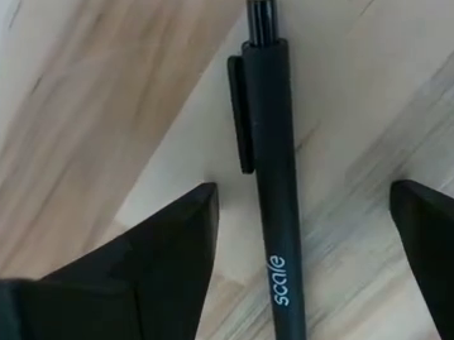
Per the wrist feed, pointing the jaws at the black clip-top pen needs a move up.
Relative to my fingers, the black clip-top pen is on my left.
